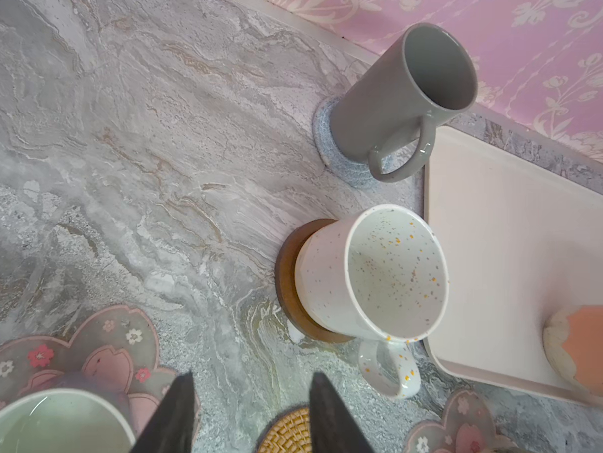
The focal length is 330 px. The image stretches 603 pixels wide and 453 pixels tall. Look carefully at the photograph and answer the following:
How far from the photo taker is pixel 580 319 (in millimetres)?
422

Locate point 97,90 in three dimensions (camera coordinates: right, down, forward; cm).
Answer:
(-18.6, -11.5, 27.4)

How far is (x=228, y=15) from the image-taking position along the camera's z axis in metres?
0.353

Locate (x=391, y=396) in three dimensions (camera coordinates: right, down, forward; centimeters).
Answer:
(5.9, 10.7, 25.2)

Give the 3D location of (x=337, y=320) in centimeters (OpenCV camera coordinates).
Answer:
(2.5, 6.4, 26.2)

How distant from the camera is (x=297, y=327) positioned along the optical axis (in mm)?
314

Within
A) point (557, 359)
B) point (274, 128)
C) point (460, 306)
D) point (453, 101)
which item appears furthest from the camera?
point (557, 359)

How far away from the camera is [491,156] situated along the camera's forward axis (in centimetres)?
48.5

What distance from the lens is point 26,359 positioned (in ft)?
0.716

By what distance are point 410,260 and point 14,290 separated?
30.7 cm

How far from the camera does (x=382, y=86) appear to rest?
29.9cm

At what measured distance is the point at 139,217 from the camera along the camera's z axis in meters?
0.272

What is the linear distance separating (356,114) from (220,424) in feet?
0.932

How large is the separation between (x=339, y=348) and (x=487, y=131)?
0.362 metres

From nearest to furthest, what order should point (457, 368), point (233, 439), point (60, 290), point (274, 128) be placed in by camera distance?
point (60, 290)
point (233, 439)
point (274, 128)
point (457, 368)

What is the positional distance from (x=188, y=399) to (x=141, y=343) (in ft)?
0.663

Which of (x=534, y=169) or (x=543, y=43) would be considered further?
(x=534, y=169)

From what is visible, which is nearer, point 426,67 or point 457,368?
point 426,67

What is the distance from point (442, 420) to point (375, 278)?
0.500 ft

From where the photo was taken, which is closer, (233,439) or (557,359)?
(233,439)

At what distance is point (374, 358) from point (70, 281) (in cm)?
23.9

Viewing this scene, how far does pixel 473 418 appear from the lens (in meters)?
0.384

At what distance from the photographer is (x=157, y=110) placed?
29.6 cm
